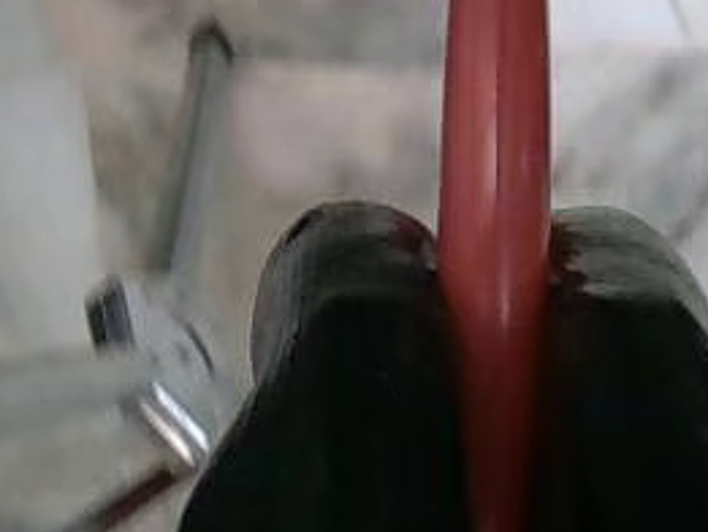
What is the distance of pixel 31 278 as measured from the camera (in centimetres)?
81.1

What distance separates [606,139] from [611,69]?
0.04 m

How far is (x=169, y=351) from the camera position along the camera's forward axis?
0.53 meters

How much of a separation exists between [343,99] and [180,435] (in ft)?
1.01

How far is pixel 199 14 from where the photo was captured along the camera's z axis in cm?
77.1

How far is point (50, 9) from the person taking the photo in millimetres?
810

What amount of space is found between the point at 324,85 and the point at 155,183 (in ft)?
0.47

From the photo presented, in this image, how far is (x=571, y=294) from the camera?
3.07 inches

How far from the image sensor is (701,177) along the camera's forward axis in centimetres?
65.1

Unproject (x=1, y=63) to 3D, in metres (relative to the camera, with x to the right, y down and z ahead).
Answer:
(-0.261, -0.151, 0.820)

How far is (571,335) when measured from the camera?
2.90 inches

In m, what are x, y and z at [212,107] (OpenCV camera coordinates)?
(-0.096, -0.109, 0.755)

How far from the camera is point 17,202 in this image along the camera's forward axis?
815 mm

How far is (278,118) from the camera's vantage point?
2.441ft

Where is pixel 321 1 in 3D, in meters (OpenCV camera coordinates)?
(-0.022, -0.178, 0.736)
